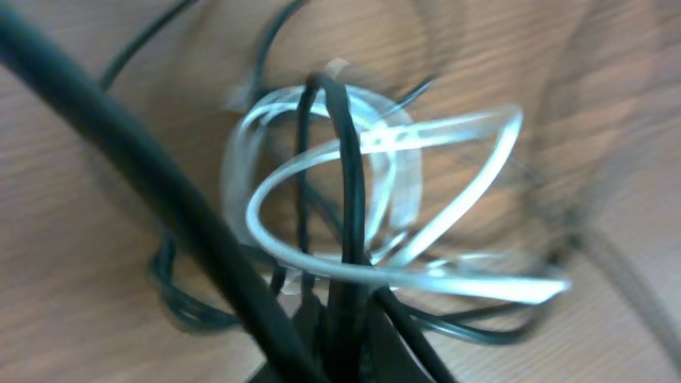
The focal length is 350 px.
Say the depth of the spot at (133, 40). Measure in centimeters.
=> Approx. 17.0 centimeters
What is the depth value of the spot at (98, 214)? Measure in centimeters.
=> Approx. 15.2 centimeters
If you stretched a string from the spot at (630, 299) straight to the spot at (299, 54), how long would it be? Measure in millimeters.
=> Approx. 238 millimeters
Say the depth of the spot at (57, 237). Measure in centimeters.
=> Approx. 14.7 centimeters
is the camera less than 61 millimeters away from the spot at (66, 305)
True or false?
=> False
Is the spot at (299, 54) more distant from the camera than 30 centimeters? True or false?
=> False
